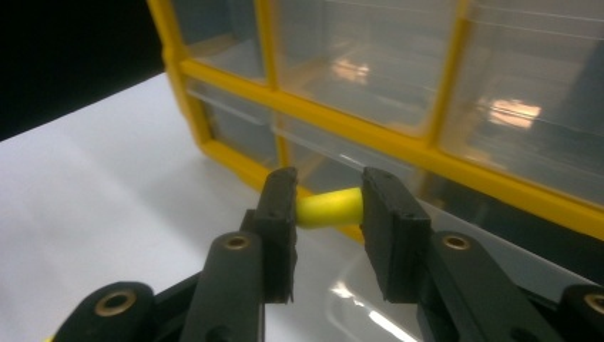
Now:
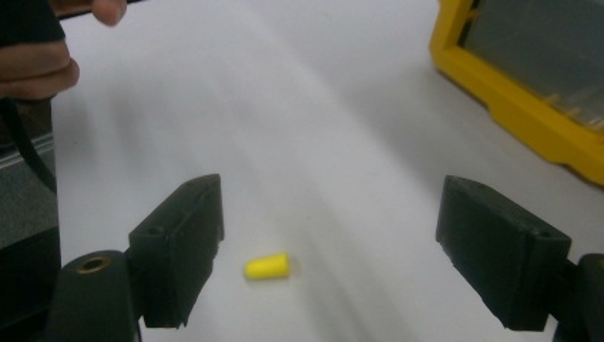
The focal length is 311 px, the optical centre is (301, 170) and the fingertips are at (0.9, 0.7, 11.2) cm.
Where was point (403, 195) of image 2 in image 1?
[177, 255]
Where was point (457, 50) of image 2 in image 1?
[212, 142]
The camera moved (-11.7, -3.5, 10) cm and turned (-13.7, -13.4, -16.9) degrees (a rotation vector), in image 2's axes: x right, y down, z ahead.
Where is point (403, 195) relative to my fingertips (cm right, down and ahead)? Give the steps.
In image 1: (177, 255)
Lens distortion: small
Corrected for the turn = (177, 255) rotated by (13.7, 13.4, 16.9) degrees = (250, 151)
Shift in x = 250 - 403 = -153 px
Pixels from centre = 250 - 301 = -51 px
Depth = (focal length * move right - pixels from centre * move ahead) / shift = (311 * (-11.7) - (-51) * 10) / (-153) = (-3638.7 - (-510)) / (-153) = -3128.7 / (-153) = 20.4 cm
Right of the camera = (x - centre x) * depth / focal length = (403 - 301) * 20.4 / 311 = 6.7 cm
Down from the camera = (y - centre y) * depth / focal length = (195 - 170) * 20.4 / 311 = 1.6 cm
From the fingertips = (right, down, depth) - fingertips = (6.7, 1.6, 20.4) - (0.9, 0.7, 11.2) = (5.8, 0.9, 9.2) cm
Would closing now pinch that exact spot? no
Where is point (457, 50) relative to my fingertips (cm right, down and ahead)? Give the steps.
In image 1: (212, 142)
Lens distortion: small
Corrected for the turn = (212, 142) rotated by (13.7, 13.4, 16.9) degrees = (307, 52)
Shift in x = 307 - 457 = -150 px
Pixels from centre = 307 - 301 = 6 px
Depth = (focal length * move right - pixels from centre * move ahead) / shift = (311 * (-11.7) - 6 * 10) / (-150) = (-3638.7 - 60) / (-150) = -3698.7 / (-150) = 24.7 cm
Right of the camera: about 12.6 cm
Down from the camera: about -9.6 cm
From the fingertips = (right, down, depth) - fingertips = (12.6, -9.6, 24.7) - (0.9, 0.7, 11.2) = (11.7, -10.3, 13.5) cm
Would closing now pinch that exact spot? no
